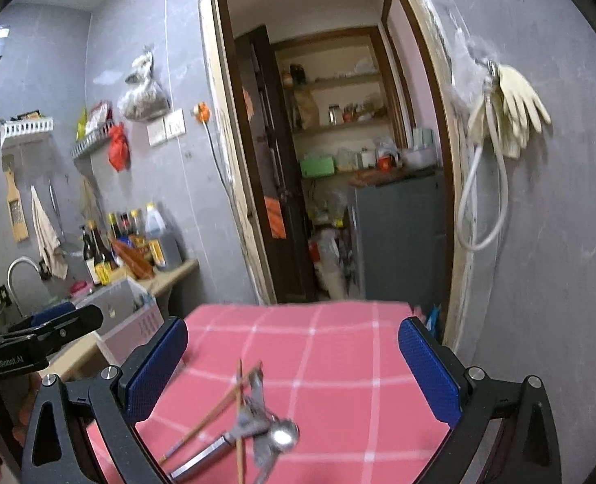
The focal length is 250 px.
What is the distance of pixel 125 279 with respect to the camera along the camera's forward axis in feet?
1.126

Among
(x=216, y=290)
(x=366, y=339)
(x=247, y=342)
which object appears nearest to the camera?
(x=366, y=339)

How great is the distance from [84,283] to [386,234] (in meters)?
1.349

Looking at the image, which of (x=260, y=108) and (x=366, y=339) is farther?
(x=260, y=108)

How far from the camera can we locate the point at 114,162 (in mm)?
736

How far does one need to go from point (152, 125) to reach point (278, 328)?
82.1cm

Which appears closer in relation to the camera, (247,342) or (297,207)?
(247,342)

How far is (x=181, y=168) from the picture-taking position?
77.5cm

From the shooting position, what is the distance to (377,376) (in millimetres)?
272

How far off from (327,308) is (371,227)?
2.310ft

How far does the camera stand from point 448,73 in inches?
20.28

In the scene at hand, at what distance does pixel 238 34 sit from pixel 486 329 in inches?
83.38

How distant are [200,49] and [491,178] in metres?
1.004

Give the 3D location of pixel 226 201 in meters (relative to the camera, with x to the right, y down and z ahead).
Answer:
(-0.232, -0.133, 0.788)

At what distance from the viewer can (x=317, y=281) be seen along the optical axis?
1806mm

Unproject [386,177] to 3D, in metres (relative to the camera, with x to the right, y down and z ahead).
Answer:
(0.403, -0.293, 1.061)

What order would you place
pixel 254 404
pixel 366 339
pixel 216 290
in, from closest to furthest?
pixel 254 404 < pixel 366 339 < pixel 216 290

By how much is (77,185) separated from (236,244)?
83.4cm

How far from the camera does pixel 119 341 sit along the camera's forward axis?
258mm

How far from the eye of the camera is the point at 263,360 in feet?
1.149

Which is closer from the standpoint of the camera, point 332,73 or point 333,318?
point 333,318

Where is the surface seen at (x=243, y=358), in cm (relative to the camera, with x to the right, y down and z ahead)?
(-8.5, 18.4, 35.9)

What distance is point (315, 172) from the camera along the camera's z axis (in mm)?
1818
